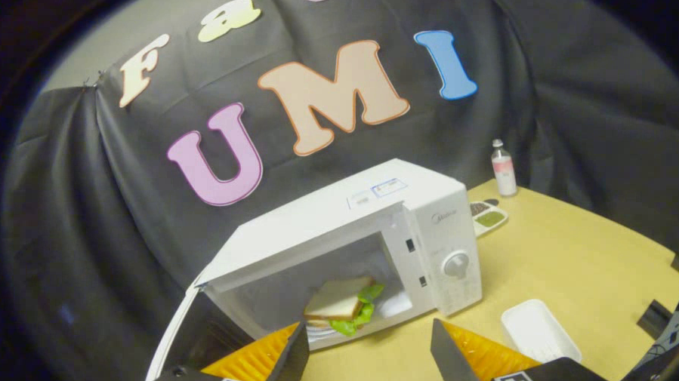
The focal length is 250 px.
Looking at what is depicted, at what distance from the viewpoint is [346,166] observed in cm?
68.6

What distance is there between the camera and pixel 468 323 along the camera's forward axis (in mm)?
293

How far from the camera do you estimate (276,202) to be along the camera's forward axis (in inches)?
27.58

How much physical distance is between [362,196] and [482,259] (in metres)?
0.301

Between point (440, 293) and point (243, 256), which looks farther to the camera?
point (243, 256)

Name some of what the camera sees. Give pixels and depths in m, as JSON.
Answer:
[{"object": "wooden table", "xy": [560, 265], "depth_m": 0.285}, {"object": "sandwich", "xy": [337, 301], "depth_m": 0.380}]

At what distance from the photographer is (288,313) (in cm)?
42.7

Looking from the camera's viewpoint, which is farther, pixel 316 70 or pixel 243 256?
pixel 316 70

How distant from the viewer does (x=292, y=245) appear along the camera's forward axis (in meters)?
0.304

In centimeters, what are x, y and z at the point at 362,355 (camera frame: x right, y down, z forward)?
(3.2, 31.8, 32.1)

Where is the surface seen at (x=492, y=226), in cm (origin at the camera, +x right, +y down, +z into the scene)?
(36.7, 8.7, 49.0)

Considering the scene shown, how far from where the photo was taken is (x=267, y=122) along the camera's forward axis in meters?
0.630

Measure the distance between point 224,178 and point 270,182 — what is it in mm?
146

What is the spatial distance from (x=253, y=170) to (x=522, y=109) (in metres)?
0.966

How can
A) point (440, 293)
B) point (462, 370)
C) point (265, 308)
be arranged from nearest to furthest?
1. point (462, 370)
2. point (440, 293)
3. point (265, 308)

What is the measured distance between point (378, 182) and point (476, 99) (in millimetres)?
561

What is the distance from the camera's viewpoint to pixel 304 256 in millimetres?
311

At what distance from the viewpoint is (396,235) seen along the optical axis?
0.313 meters
